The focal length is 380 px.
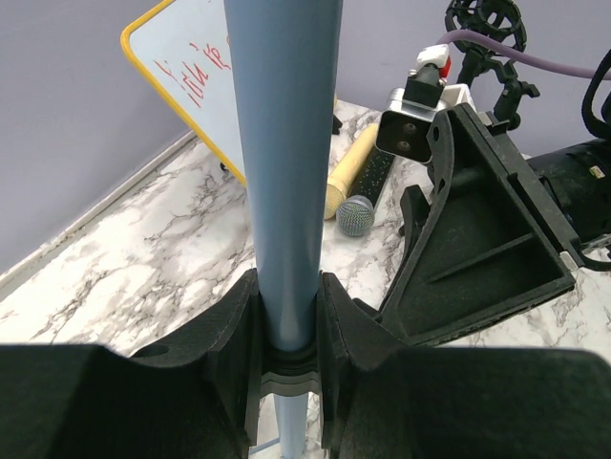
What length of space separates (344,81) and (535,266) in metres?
0.671

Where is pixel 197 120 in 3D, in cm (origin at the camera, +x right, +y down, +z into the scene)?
(-11.9, -12.1, 39.9)

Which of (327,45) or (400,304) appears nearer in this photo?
(327,45)

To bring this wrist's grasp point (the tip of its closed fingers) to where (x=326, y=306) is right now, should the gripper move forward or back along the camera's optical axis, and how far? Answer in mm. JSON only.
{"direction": "back", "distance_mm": 44}

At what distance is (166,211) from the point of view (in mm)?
532

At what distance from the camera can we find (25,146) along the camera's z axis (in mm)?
429

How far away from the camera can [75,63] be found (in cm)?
44.4

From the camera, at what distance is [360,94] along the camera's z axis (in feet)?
2.463

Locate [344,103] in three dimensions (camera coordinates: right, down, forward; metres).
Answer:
(0.070, -0.258, 0.739)

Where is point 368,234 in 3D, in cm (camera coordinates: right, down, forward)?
(8.1, 0.1, 51.5)

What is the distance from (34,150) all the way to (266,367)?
463 millimetres

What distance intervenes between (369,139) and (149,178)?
1.166 feet

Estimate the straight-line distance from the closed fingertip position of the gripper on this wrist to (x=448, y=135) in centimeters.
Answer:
10.5

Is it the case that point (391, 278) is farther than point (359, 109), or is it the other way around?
point (359, 109)

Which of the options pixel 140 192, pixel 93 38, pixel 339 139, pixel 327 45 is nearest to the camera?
pixel 327 45

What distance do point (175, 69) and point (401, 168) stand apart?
1.218 feet

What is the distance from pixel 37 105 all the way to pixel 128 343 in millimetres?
290

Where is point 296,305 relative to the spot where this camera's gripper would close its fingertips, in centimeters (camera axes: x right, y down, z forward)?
(0.3, 0.3, -3.6)

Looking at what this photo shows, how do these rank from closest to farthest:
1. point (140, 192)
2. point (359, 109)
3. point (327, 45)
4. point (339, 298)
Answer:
point (327, 45)
point (339, 298)
point (140, 192)
point (359, 109)

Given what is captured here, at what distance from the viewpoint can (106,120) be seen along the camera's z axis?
51.2 cm

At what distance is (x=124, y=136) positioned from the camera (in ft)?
1.801

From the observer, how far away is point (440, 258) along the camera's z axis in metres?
0.168

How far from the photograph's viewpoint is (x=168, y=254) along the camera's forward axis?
1.581 ft

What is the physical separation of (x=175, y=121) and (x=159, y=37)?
0.844 ft

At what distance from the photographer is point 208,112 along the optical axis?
41.5 cm

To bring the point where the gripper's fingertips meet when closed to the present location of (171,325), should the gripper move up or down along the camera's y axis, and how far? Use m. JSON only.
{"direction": "down", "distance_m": 0.083}

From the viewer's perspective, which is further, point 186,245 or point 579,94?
point 579,94
